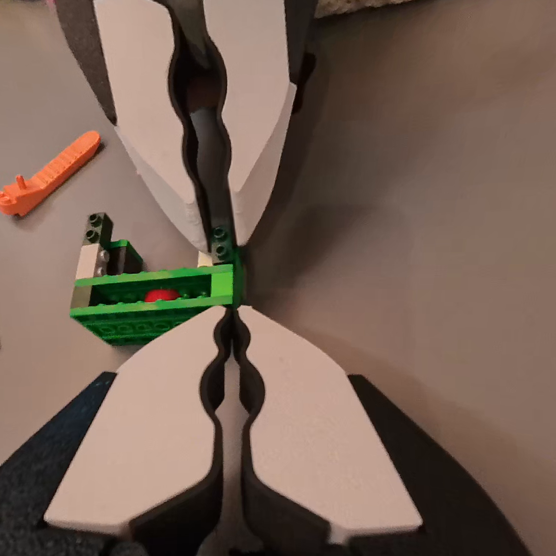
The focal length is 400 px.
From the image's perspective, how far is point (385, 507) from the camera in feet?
0.209

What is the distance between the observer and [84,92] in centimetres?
28.3

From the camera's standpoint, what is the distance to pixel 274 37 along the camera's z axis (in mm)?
146

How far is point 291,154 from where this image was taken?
0.221 meters

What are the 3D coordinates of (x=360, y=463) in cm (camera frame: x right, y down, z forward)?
(1.5, 3.5, 7.2)

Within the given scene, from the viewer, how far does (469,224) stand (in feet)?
0.599

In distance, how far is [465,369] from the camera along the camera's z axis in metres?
0.148

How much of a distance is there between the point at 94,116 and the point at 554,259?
0.265 meters

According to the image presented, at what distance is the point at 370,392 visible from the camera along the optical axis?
0.091 metres

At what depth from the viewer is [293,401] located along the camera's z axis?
8.5cm

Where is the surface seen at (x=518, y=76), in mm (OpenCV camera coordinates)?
(113, -92, 227)

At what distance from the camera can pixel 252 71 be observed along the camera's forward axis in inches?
5.74

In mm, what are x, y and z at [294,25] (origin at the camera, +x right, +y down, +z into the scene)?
(3, -80, 146)
